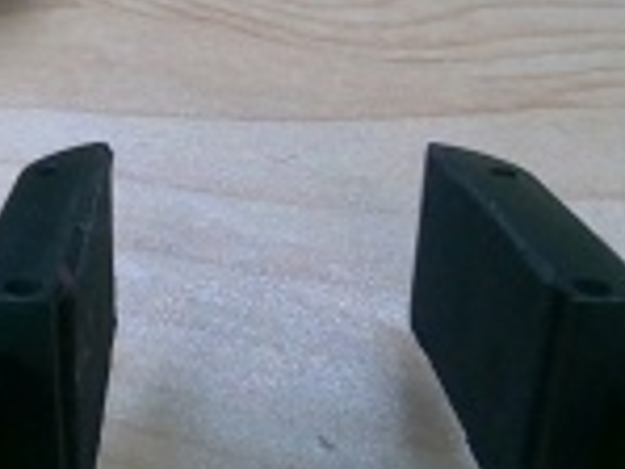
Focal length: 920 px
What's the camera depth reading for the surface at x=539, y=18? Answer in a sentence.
The camera sees the surface at x=539, y=18 at a depth of 0.150 m.
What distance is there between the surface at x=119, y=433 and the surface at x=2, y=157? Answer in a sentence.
The distance separating the surface at x=119, y=433 and the surface at x=2, y=157 is roughly 0.049 m.
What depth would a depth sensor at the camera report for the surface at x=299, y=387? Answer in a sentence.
The picture puts the surface at x=299, y=387 at a depth of 0.119 m.
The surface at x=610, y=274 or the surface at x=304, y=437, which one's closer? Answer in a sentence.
Of the surface at x=304, y=437 and the surface at x=610, y=274, nearest the camera position is the surface at x=610, y=274.
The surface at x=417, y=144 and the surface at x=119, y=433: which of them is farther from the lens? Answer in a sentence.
Of the surface at x=417, y=144 and the surface at x=119, y=433, the one sitting further away is the surface at x=417, y=144.
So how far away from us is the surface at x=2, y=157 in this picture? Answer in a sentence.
The distance from the camera to the surface at x=2, y=157 is 0.136 m.
